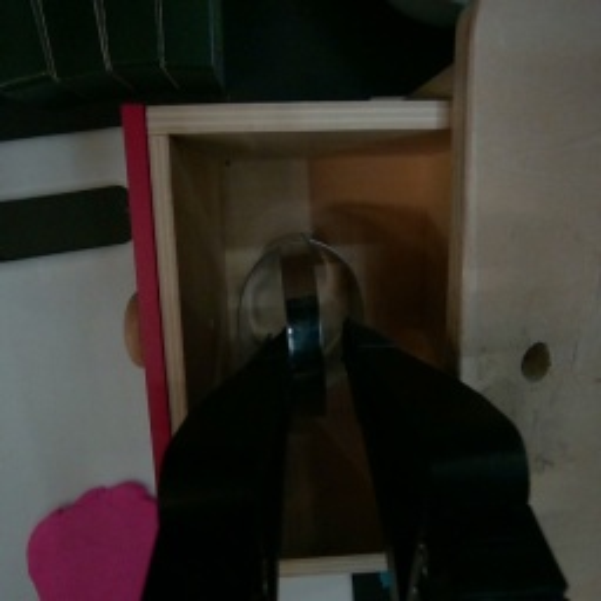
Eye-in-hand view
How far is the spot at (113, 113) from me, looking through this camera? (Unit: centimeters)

It's roughly 16.0 centimeters from the lens.

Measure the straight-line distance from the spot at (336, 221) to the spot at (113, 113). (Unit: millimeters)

Straight line: 104 millimeters.

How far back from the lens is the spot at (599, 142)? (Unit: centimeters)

I'd say 9.4 centimeters.

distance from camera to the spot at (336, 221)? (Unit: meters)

0.165 meters from the camera.

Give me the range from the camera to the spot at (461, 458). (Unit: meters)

Roughly 0.071 meters from the viewpoint.

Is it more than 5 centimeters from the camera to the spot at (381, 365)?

yes

